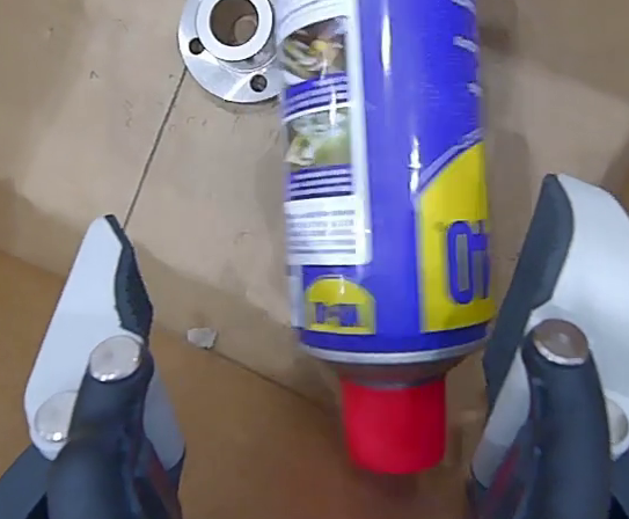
The depth of the spot at pixel (27, 160) is 24.7 cm.
Out of the spot at pixel (58, 140) and the spray can near (374, 93), closest to the camera is the spray can near (374, 93).
Of the pair the spot at pixel (59, 86) and the spot at pixel (541, 251), the one farther out is the spot at pixel (59, 86).
The difference in camera distance, the spot at pixel (443, 39) minus the spot at pixel (562, 437), is 5.7 cm.
Measured from the camera, the spot at pixel (263, 93) is 21.6 cm away.
Measured in 3D, the distance from the spot at pixel (58, 140) to the spray can near (374, 93) is 16.8 cm.
